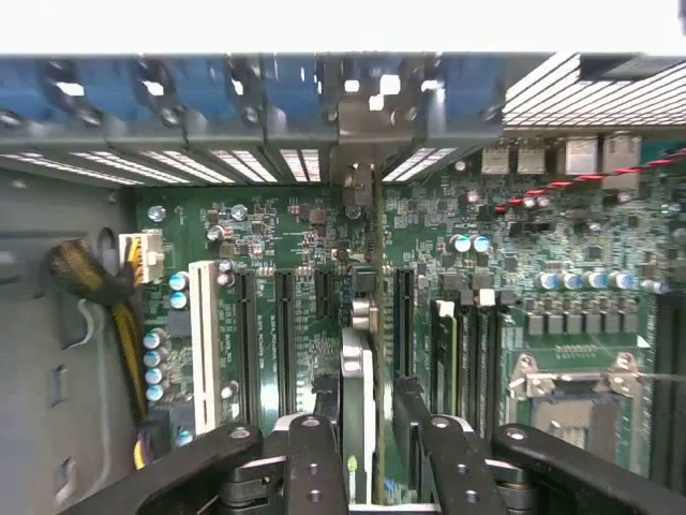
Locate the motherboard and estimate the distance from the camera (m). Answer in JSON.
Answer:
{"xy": [289, 231], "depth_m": 0.218}

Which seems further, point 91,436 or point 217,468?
point 91,436

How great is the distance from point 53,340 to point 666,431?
307 millimetres

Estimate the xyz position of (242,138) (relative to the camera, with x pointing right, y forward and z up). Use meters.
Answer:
(-0.026, 0.110, 0.032)

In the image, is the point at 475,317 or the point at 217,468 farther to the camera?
the point at 475,317

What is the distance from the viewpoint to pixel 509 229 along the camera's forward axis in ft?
0.725

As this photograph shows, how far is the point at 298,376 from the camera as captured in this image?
0.731 ft

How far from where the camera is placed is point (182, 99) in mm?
98

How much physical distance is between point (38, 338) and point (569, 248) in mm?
245

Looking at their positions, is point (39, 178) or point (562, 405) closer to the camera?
point (39, 178)

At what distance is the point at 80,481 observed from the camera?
175 mm

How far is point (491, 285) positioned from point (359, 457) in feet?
0.428

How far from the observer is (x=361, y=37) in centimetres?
6.7

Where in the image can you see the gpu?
(357, 376)

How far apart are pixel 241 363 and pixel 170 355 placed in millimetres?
37

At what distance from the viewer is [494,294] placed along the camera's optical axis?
0.211 m

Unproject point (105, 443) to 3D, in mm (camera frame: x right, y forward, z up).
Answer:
(-110, 195, -84)

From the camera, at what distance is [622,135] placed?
18.9 centimetres

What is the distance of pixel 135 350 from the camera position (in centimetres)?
20.9
